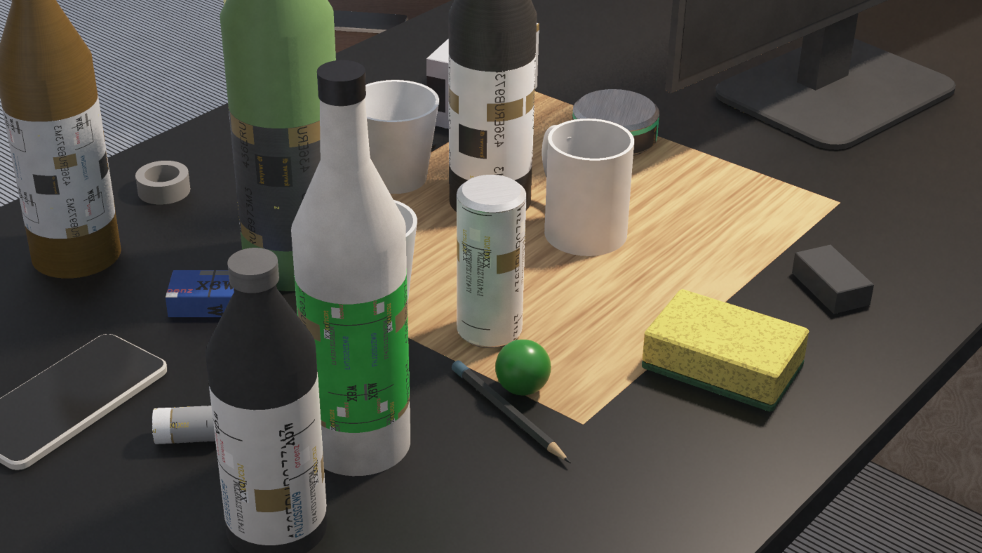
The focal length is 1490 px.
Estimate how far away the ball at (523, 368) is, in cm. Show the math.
Real span ≈ 4.2 cm
Edge pixels: (523, 339), (523, 394)
Span in pixels = 394 - 339 = 55 px
Distance = focal length × real span / span in pixels = 1490 × 4.2 / 55 = 113.8 cm
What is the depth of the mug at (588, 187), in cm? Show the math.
Real span ≈ 12.1 cm
Edge pixels: (588, 118), (588, 255)
Span in pixels = 255 - 118 = 137 px
Distance = focal length × real span / span in pixels = 1490 × 12.1 / 137 = 131.6 cm
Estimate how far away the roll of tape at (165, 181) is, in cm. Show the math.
Real span ≈ 4.7 cm
Edge pixels: (137, 185), (188, 179)
Span in pixels = √((188 - 137)² + (185 - 179)²) = 51 px
Distance = focal length × real span / span in pixels = 1490 × 4.7 / 51 = 137.3 cm
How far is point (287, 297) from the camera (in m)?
1.249
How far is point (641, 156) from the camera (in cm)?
145.6
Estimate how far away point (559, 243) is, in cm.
131.1
